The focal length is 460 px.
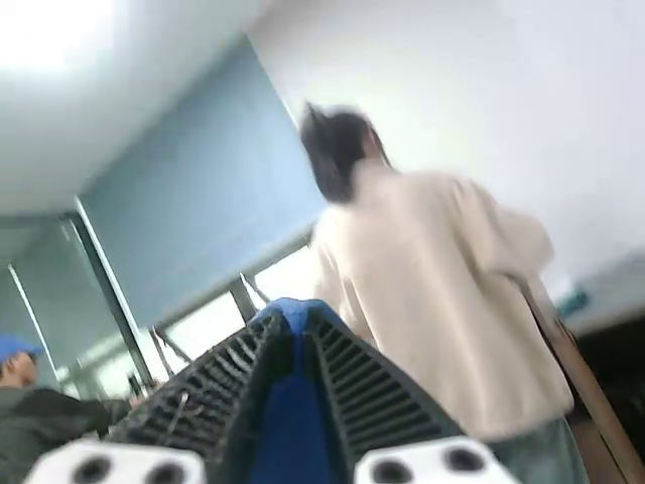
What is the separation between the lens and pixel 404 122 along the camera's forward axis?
1.802 meters

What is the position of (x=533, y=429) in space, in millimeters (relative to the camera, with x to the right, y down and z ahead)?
(410, 365, 870)

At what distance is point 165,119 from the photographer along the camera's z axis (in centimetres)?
253.3

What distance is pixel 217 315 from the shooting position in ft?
8.363

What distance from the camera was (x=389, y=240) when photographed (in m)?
0.958

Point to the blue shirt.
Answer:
[286,424]

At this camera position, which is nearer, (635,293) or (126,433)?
(126,433)

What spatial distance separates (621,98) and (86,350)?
3.329m

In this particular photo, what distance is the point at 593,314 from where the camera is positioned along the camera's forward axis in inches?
46.49

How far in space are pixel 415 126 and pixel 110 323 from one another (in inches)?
92.77

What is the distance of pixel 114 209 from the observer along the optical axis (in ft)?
9.347

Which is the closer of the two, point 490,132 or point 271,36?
point 490,132

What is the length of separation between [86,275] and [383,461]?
339.4 centimetres

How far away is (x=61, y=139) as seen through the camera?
2.417 m

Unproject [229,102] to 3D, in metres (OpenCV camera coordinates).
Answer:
(-0.440, -0.672, 2.298)

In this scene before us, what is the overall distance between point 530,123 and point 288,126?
1.044 meters

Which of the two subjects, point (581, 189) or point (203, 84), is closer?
point (581, 189)

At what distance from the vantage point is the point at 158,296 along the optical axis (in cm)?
274.8
